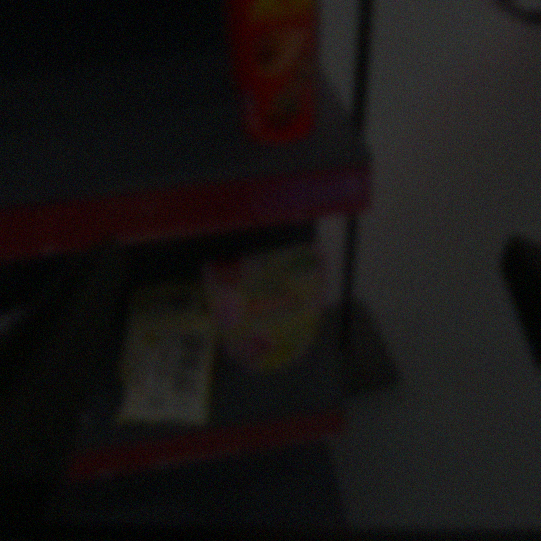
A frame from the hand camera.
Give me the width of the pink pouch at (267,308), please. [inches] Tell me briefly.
6.4 inches

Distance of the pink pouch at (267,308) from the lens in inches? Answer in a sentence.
It's roughly 28.2 inches from the lens.

